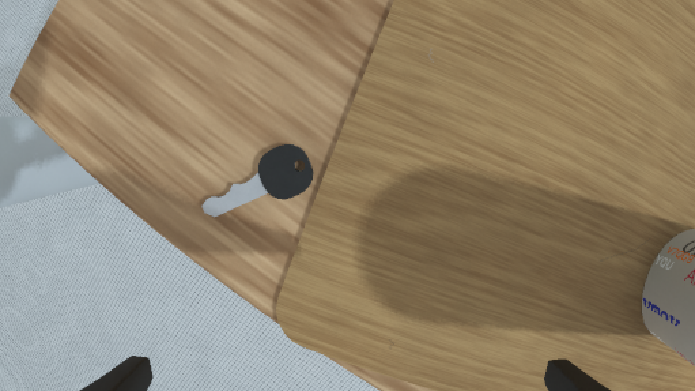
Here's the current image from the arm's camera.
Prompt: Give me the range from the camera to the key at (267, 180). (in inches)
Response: 6 inches.

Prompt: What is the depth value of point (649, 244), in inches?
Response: 6 inches.

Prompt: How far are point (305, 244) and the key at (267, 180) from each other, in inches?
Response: 1 inch.

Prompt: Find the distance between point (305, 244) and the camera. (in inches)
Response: 6 inches.

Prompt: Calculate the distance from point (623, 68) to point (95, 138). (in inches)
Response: 8 inches.

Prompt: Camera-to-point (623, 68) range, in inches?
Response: 6 inches.

